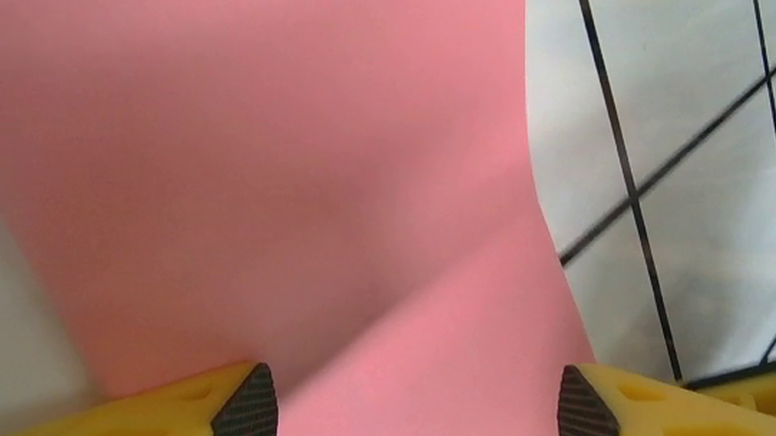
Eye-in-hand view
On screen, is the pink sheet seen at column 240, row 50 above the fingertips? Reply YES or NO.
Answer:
YES
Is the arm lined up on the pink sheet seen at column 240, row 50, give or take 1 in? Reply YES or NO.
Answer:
NO
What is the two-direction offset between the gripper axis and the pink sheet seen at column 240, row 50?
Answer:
1.1 in left, 2.0 in up
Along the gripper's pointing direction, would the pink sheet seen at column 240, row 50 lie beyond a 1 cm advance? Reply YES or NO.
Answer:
YES
